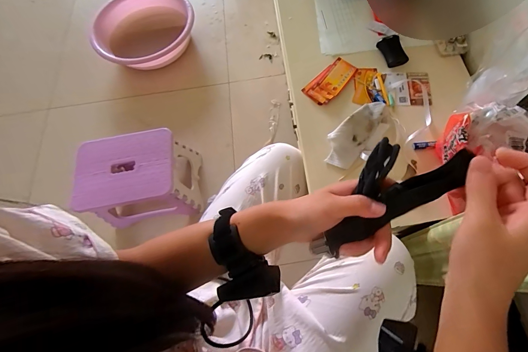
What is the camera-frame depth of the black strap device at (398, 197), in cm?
28.4
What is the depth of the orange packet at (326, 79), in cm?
66.1
